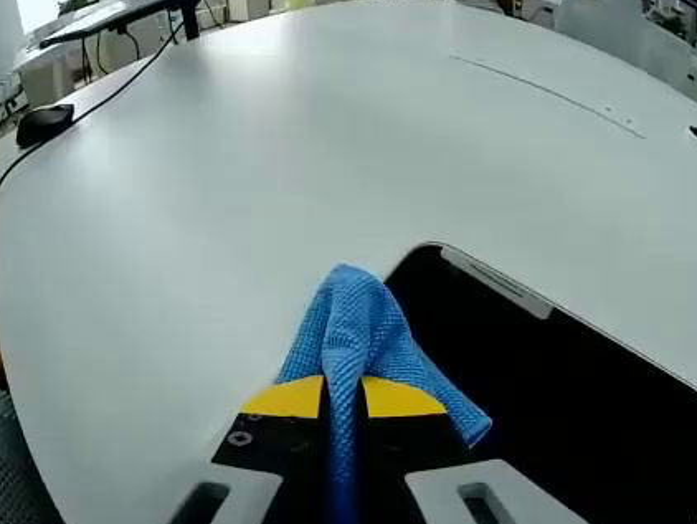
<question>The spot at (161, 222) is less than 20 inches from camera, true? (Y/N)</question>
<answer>Y.</answer>
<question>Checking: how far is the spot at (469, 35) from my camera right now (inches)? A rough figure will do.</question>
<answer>21 inches.</answer>
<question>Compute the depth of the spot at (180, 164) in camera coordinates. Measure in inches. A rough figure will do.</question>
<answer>10 inches.</answer>
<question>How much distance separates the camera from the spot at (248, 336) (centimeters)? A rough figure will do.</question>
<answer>15 centimeters.</answer>
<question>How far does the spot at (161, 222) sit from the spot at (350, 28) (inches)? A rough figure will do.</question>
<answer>21 inches.</answer>
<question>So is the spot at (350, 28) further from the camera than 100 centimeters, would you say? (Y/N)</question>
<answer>N.</answer>
